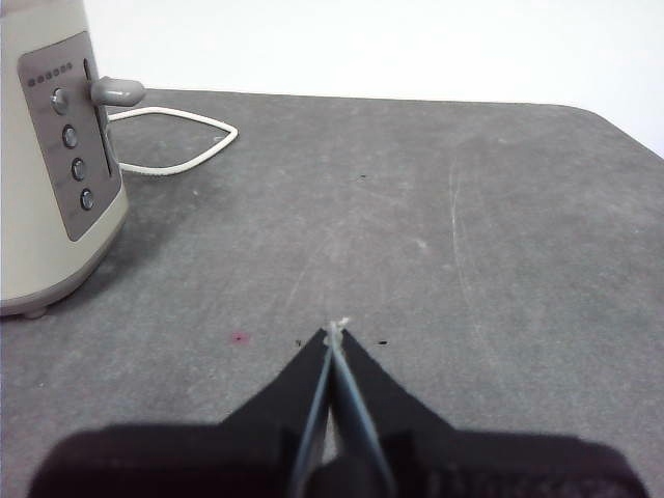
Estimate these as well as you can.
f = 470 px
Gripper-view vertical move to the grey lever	Up.
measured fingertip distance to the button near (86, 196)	23.4 centimetres.
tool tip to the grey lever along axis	19.1 centimetres.
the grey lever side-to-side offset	14.3 centimetres left.
